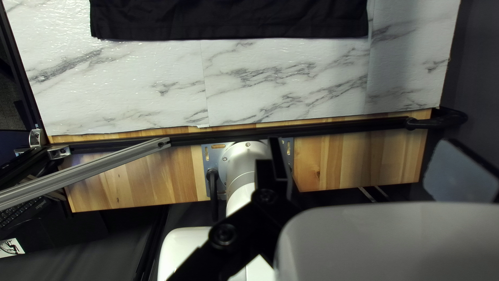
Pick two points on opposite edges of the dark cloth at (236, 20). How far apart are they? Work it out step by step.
Actual size ≈ 47.1 cm
Edge pixels: (90, 20), (367, 20)
Size in the image = 367 − 90 = 277 px
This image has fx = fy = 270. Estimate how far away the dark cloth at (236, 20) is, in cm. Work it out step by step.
Depth = focal length × actual size / size in the image = 270 × 47.1 / 277 = 45.9 cm
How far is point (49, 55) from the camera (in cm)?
47.0
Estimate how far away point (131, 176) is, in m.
0.568
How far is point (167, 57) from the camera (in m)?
0.484
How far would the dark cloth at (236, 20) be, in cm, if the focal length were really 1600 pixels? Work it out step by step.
Depth = focal length × actual size / size in the image = 1600 × 47.1 / 277 = 272.1 cm
